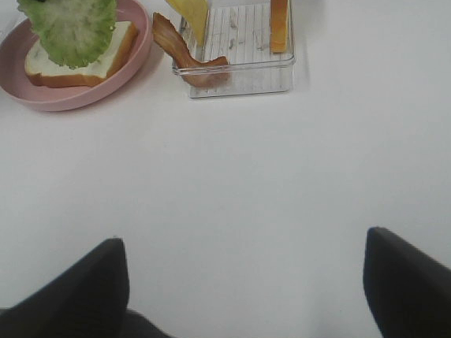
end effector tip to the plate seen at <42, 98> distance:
448 mm
